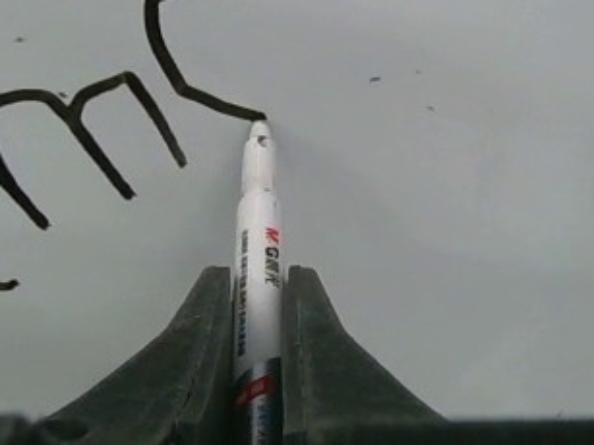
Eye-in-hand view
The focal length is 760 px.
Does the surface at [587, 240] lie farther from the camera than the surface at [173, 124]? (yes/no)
Yes
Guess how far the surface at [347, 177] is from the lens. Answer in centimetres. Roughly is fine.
19 centimeters
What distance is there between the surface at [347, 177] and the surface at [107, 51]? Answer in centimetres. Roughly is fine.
7 centimeters
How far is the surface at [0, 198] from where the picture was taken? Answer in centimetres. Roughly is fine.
18 centimeters
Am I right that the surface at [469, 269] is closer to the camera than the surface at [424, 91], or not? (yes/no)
No
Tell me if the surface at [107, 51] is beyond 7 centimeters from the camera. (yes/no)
Yes
